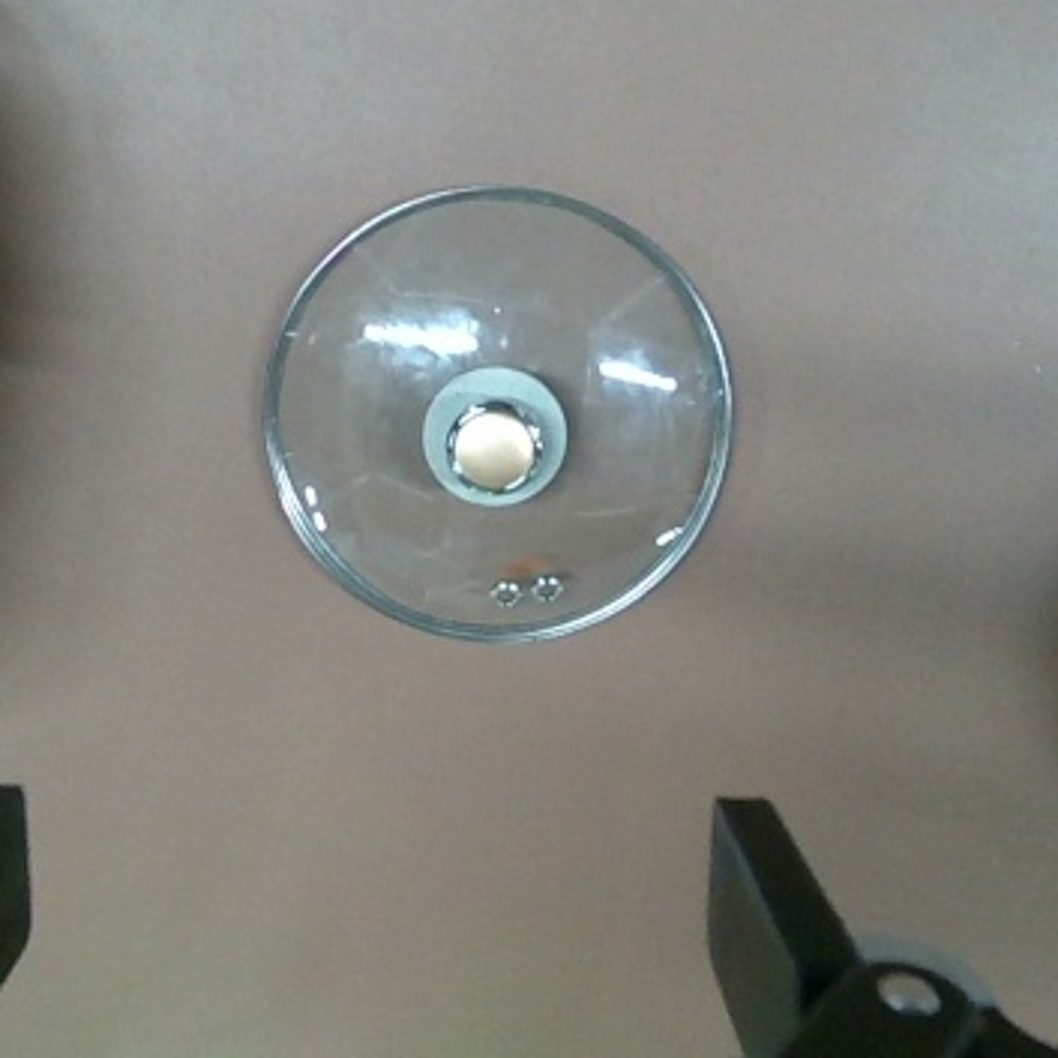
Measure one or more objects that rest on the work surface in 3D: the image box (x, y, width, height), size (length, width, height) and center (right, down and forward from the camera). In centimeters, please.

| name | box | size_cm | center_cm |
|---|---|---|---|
| clear glass lid | [264, 186, 467, 455] | [23.5, 23.3, 6.1] | [-1.7, -4.8, 57.7] |

